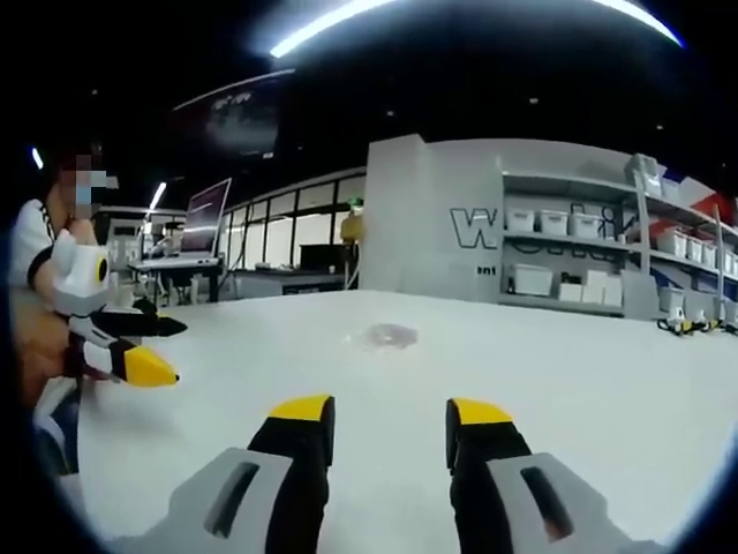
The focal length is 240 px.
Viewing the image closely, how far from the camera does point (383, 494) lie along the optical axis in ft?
0.35

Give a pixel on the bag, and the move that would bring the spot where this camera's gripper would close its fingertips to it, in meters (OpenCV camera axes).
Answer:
(389, 336), offset (-0.002, 0.033, 0.316)

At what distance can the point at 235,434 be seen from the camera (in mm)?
140

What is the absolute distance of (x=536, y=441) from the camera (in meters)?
0.14

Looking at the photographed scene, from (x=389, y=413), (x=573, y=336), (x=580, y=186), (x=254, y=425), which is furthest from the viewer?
(x=580, y=186)

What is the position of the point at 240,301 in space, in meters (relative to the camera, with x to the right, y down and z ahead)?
(-0.467, 0.044, 0.694)

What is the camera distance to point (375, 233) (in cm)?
298.6

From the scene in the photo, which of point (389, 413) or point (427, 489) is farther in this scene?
point (389, 413)

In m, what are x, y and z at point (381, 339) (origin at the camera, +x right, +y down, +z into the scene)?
(-0.005, 0.091, 0.424)

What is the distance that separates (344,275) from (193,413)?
2.82 m

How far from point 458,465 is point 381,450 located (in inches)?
4.28

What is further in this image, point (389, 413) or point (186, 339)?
point (186, 339)

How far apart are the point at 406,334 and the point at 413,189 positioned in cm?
266.7

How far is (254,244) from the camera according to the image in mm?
4958

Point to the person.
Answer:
(40,266)

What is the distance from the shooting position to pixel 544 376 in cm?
26.4

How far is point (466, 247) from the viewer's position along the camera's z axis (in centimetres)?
265.3

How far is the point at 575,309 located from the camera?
5.615ft

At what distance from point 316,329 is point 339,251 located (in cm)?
252.2
